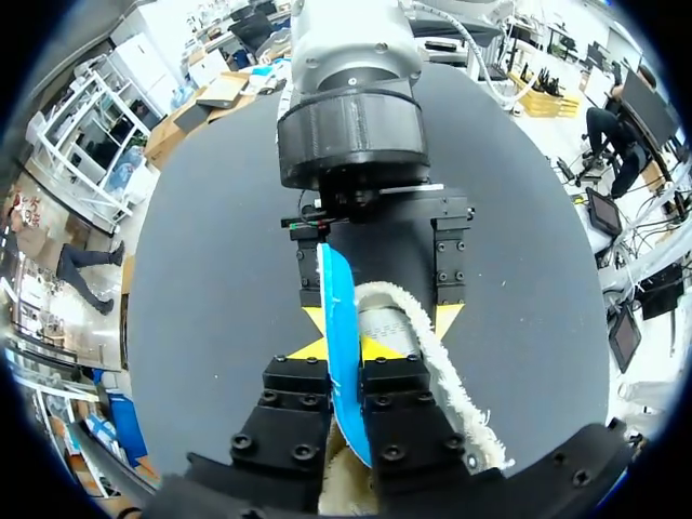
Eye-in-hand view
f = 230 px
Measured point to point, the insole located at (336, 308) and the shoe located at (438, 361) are 7.3 cm apart.
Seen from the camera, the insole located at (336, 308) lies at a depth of 9.1 cm.
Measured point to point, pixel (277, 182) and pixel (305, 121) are 20.7 cm apart.
